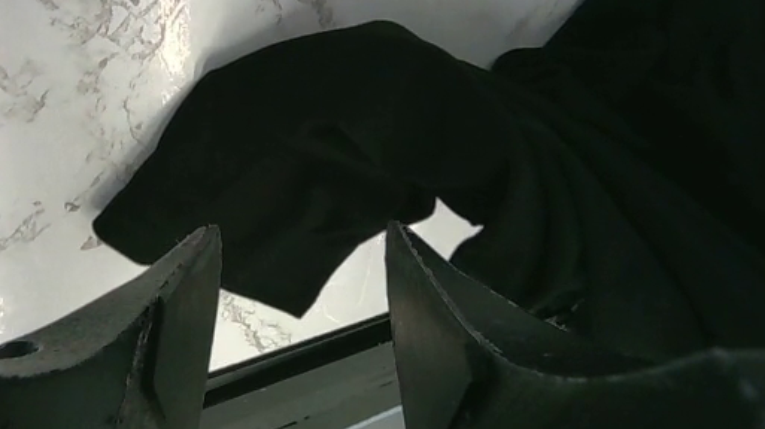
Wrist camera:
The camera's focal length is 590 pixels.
The lateral correction needed for the black cloth at [607, 157] is to the right.
The depth at the black cloth at [607, 157] is 0.268 m.
